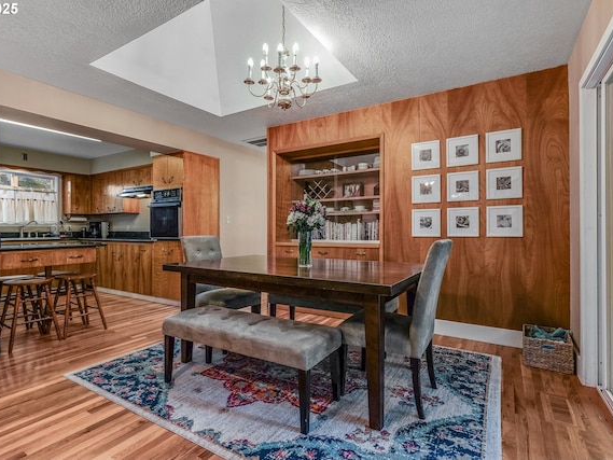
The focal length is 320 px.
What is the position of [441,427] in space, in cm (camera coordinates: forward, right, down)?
(174, 73, 107)

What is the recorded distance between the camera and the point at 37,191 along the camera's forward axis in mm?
6134

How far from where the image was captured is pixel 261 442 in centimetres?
163

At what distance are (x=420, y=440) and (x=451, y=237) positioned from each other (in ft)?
6.89

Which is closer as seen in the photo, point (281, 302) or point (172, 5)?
point (172, 5)

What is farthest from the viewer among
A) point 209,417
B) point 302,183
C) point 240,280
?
point 302,183

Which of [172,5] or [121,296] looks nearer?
[172,5]

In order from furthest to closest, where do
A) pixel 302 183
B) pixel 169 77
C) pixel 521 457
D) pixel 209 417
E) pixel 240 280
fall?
pixel 302 183 > pixel 169 77 > pixel 240 280 > pixel 209 417 > pixel 521 457

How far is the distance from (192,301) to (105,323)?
5.25ft

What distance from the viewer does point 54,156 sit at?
619 cm

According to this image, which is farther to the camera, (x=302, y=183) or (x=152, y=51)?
(x=302, y=183)

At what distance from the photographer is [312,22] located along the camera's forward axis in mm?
2281

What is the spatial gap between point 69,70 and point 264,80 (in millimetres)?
1805

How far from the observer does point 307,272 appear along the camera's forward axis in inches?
84.2

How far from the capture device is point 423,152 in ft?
11.2

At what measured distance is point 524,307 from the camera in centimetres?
291

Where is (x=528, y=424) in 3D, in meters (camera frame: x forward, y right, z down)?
(1.75, 1.22, 1.07)

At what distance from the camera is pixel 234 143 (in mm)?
5568

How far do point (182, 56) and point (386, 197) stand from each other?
2681mm

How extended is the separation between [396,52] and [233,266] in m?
2.14

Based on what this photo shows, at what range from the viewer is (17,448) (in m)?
1.61

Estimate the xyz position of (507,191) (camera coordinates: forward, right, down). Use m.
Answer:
(2.98, 1.89, -0.36)

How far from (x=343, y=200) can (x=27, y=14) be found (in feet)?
11.0
